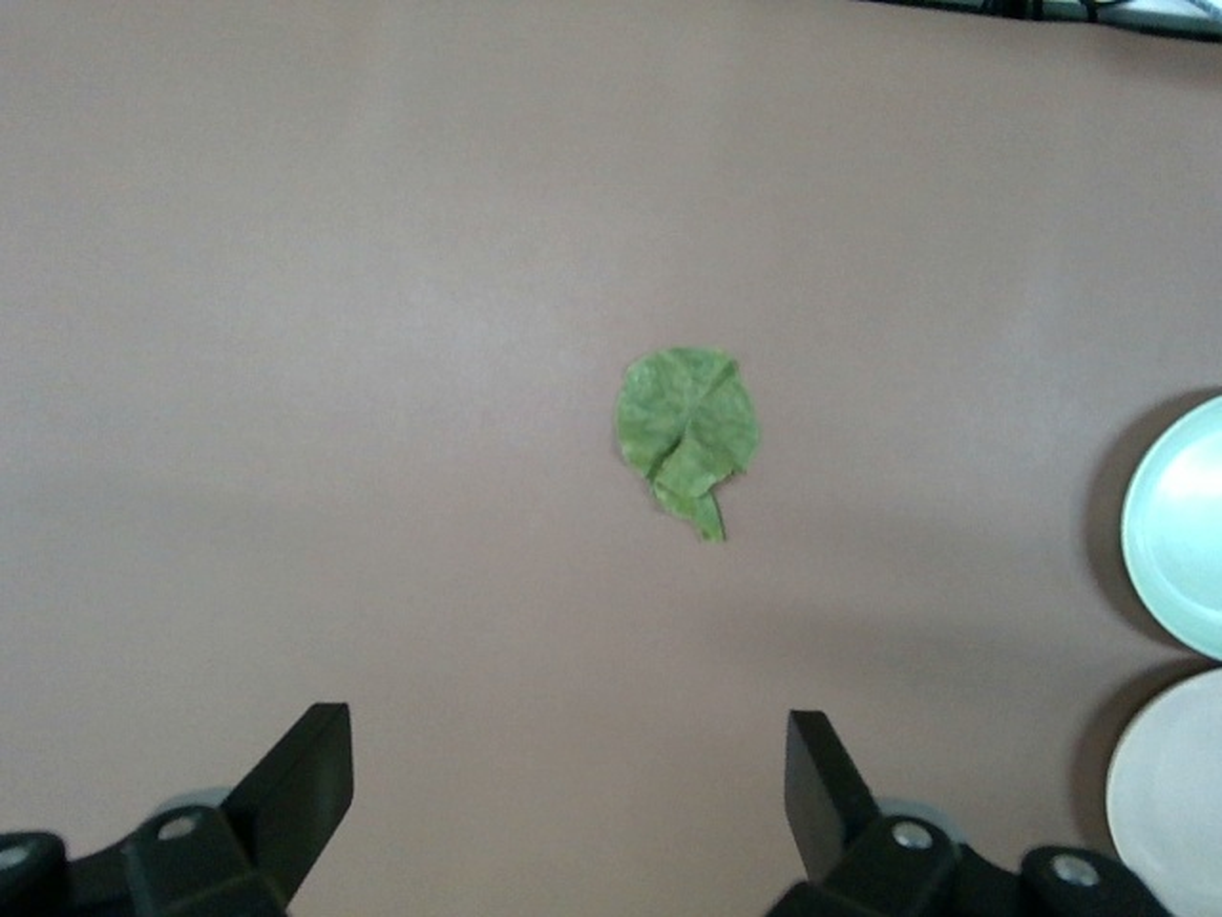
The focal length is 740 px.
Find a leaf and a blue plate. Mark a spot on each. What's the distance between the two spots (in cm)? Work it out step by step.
Leaf: at (684, 415), depth: about 56.1 cm
Blue plate: at (1173, 505), depth: about 53.1 cm
Difference in the image plane: about 35.8 cm
Depth difference = 56.1 - 53.1 = 3.0 cm
Total distance = sqrt(difference in the image plane^2 + depth difference^2) = sqrt(35.8^2 + 3.0^2) = 35.9 cm
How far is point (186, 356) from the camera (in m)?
0.597
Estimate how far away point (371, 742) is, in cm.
60.0
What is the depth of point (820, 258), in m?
0.553
